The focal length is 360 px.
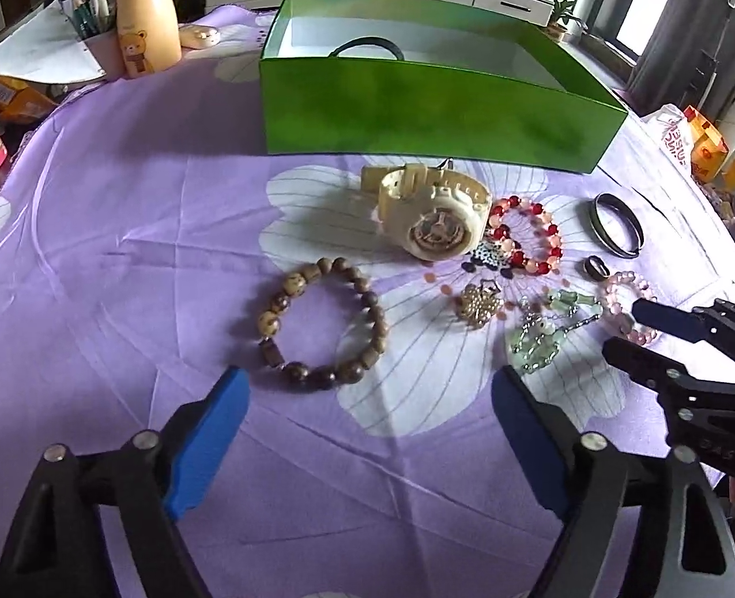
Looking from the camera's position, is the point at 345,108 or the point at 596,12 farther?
the point at 596,12

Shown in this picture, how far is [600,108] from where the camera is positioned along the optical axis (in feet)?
0.636

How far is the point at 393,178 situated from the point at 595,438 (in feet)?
0.568

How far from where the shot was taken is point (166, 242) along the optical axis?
17.8cm

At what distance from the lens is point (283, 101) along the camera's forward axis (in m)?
0.185

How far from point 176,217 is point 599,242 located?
292 mm

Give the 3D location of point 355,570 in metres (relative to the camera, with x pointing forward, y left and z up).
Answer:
(0.116, 0.005, -0.114)

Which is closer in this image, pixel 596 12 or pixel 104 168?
pixel 104 168

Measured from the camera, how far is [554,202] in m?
0.235

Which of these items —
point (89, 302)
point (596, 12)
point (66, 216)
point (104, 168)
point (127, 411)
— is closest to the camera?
point (127, 411)

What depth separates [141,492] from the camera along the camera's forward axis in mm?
52

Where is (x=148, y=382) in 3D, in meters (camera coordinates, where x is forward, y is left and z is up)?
(0.142, 0.103, -0.041)

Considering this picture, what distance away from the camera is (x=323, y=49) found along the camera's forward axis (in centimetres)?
31.3

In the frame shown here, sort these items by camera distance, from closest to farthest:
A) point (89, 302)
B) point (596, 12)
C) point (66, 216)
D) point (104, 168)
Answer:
point (89, 302) → point (66, 216) → point (104, 168) → point (596, 12)

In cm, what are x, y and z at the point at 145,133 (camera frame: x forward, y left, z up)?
(22.4, 18.2, 13.1)

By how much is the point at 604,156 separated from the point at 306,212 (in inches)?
12.19

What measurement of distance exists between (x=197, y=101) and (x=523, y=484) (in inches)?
14.15

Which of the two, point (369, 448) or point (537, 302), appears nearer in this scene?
point (369, 448)

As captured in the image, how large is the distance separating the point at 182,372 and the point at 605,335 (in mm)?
237

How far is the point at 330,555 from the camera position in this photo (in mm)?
118

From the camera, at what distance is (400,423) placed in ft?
0.494

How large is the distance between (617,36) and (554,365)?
3285 millimetres

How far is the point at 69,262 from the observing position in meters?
0.163
